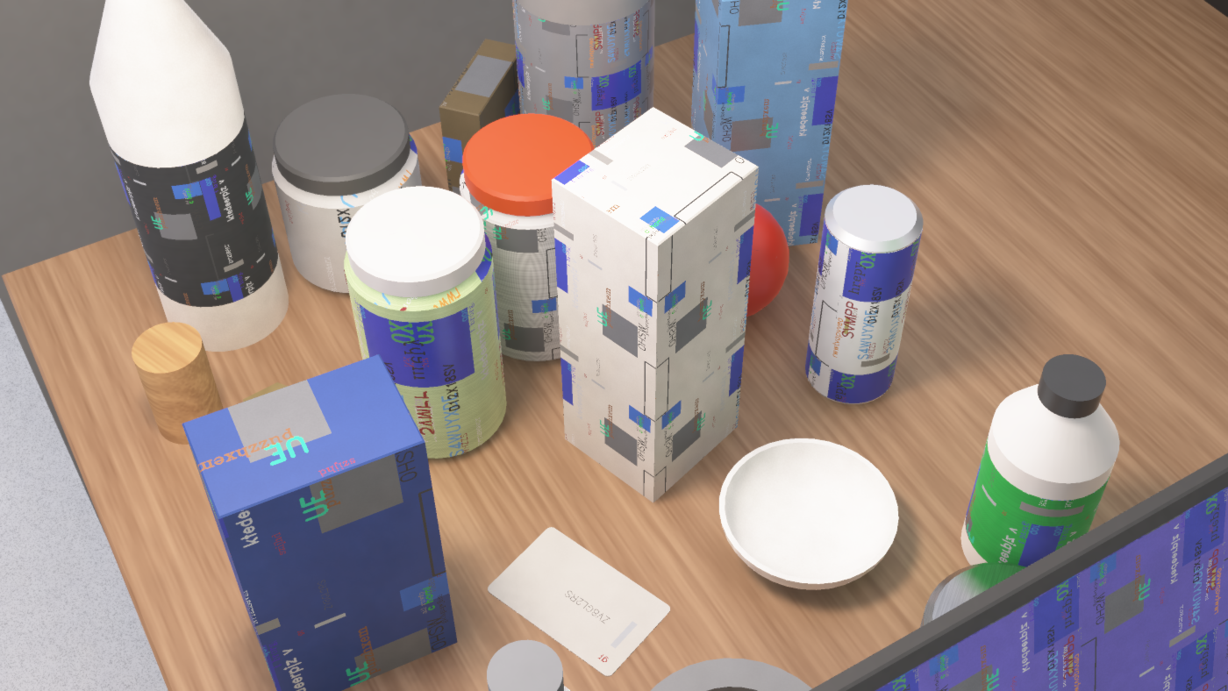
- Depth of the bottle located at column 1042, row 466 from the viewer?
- The bottle located at column 1042, row 466 is at a depth of 74.2 centimeters.
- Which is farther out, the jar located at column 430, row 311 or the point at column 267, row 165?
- Of the jar located at column 430, row 311 and the point at column 267, row 165, the more remote from the camera is the point at column 267, row 165.
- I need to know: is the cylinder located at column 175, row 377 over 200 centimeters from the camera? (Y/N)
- N
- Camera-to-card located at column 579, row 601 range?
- The distance between the lens and the card located at column 579, row 601 is 81.3 centimeters.
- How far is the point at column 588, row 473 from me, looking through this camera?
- The point at column 588, row 473 has a depth from the camera of 87.1 centimeters.
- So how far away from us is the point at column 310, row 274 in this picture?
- The distance between the lens and the point at column 310, row 274 is 96.0 centimeters.
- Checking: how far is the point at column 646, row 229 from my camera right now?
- From where the picture was taken, the point at column 646, row 229 is about 71.2 centimeters away.
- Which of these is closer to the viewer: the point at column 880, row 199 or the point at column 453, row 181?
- Between the point at column 880, row 199 and the point at column 453, row 181, the one more in the foreground is the point at column 880, row 199.
